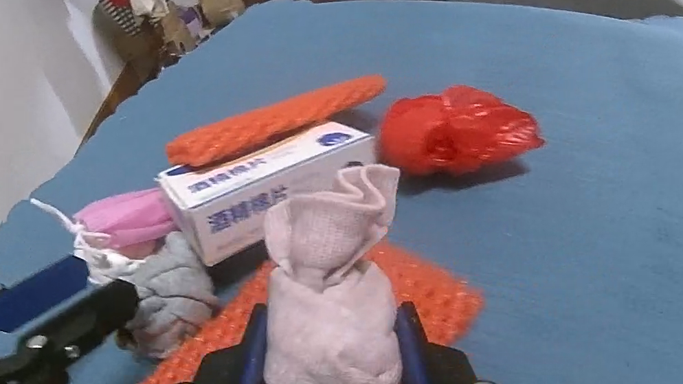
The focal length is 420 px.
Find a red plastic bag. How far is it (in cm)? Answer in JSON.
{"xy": [460, 130], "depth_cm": 19.7}
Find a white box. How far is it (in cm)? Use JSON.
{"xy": [220, 204], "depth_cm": 18.0}
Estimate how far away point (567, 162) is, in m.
0.209
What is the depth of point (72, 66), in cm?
132.3
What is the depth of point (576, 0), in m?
0.751
